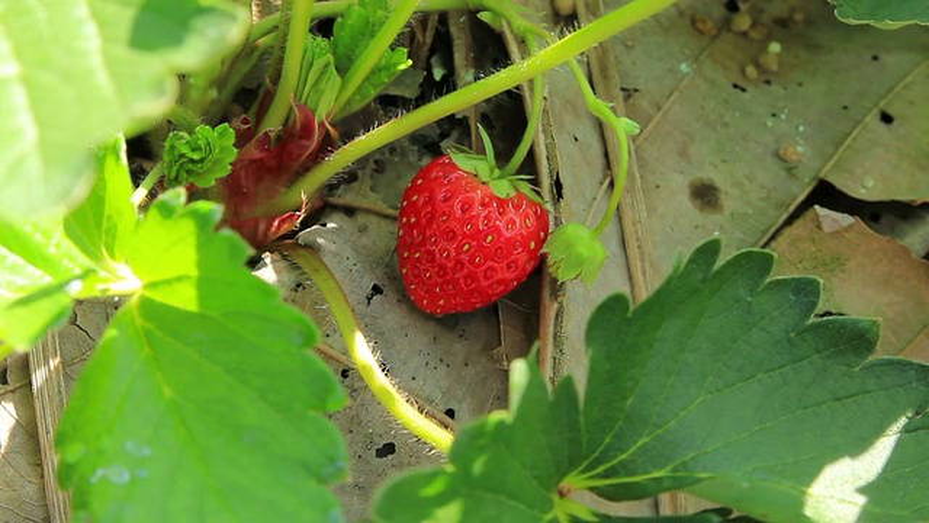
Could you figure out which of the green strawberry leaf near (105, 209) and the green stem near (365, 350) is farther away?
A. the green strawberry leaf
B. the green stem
B.
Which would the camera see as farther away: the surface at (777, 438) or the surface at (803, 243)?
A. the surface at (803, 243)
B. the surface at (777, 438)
A.
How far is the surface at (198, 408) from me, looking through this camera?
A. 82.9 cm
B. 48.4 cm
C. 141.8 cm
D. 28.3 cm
D.
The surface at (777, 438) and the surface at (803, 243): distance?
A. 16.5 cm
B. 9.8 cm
B.
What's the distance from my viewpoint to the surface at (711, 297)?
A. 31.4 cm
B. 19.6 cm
A.
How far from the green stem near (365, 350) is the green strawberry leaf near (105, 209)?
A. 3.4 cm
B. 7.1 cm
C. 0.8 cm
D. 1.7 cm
B.
